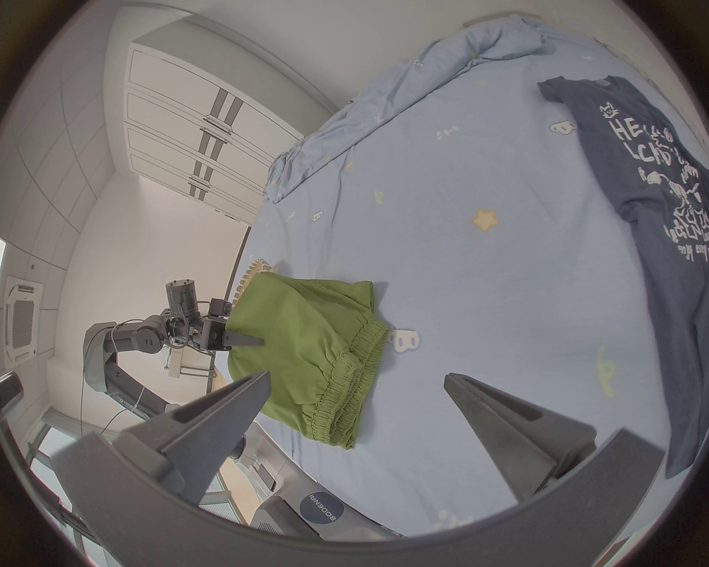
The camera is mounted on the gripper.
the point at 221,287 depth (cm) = 284.8
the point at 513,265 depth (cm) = 18.3
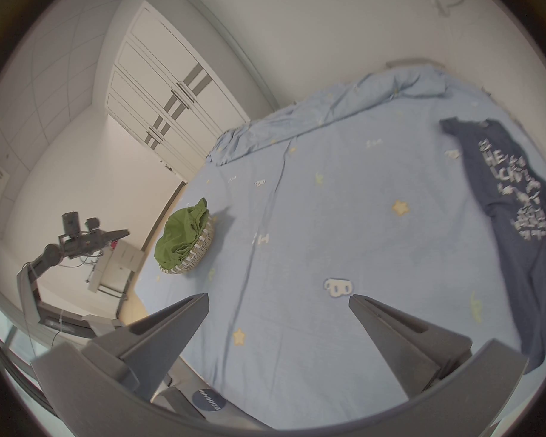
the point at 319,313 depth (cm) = 23.4
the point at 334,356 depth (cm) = 18.1
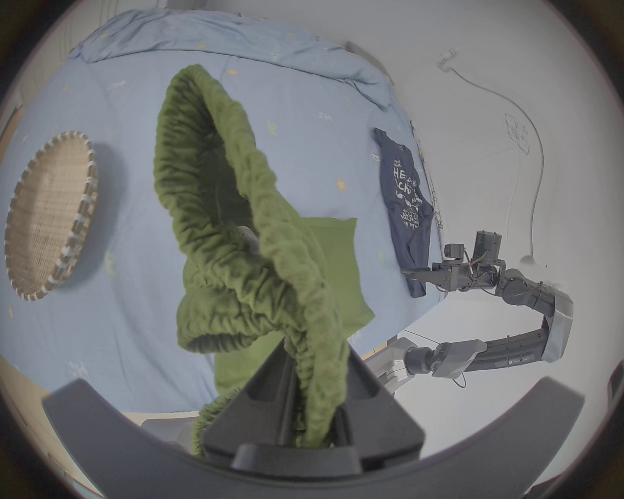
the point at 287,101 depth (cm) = 37.4
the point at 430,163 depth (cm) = 76.6
